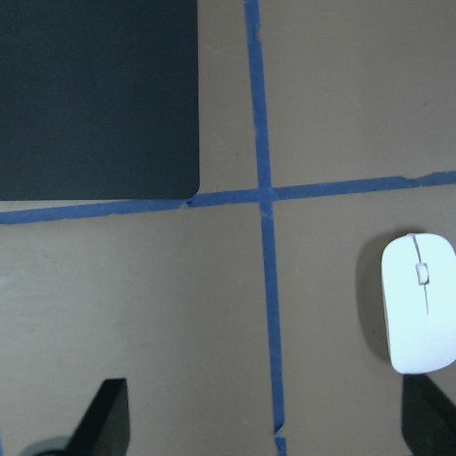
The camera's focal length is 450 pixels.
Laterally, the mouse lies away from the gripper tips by 12.7 cm right.
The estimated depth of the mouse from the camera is 32.6 cm.
